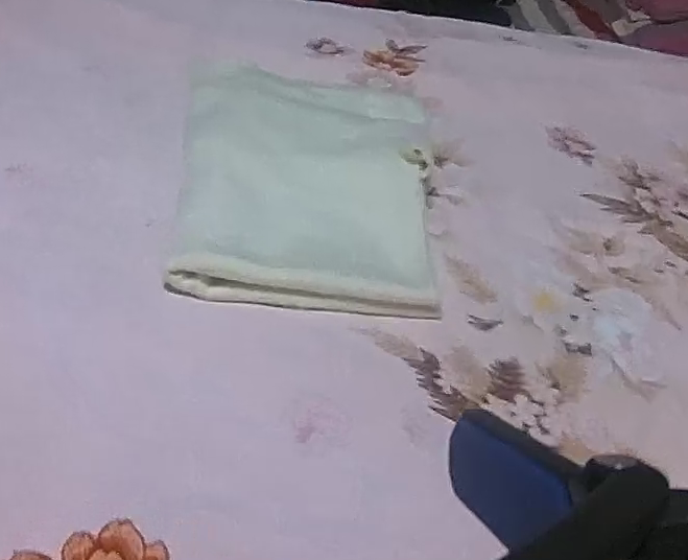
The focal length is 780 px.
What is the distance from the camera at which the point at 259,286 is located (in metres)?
0.48

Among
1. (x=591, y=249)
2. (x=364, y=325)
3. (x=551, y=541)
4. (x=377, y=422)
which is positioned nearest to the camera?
(x=551, y=541)

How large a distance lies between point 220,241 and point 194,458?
149mm

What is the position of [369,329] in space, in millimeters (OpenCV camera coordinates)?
(16, 31, 489)

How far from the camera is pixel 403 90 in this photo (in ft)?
2.43

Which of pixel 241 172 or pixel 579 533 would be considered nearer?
pixel 579 533

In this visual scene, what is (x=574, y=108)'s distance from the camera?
784mm

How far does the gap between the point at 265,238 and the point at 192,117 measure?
145 millimetres

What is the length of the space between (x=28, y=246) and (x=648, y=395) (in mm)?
426

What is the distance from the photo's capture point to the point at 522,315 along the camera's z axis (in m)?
0.53

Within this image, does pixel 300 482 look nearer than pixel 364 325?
Yes

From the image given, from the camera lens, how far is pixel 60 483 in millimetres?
356

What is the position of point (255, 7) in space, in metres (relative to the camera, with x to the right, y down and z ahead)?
(-0.095, -0.309, 0.842)

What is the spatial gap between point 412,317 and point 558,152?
0.959 ft

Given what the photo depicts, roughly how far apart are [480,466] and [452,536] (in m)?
0.27

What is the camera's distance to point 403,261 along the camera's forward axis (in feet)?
1.67

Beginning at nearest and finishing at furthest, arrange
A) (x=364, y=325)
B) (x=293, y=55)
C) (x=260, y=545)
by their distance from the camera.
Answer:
1. (x=260, y=545)
2. (x=364, y=325)
3. (x=293, y=55)

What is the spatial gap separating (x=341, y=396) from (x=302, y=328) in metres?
0.06

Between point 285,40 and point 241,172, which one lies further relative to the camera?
point 285,40

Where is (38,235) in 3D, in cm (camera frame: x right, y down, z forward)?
(-20.6, -2.9, 49.7)

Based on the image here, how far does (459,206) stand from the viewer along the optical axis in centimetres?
61.7

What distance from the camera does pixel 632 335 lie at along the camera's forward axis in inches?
20.82

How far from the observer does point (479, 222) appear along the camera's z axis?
60.5 centimetres
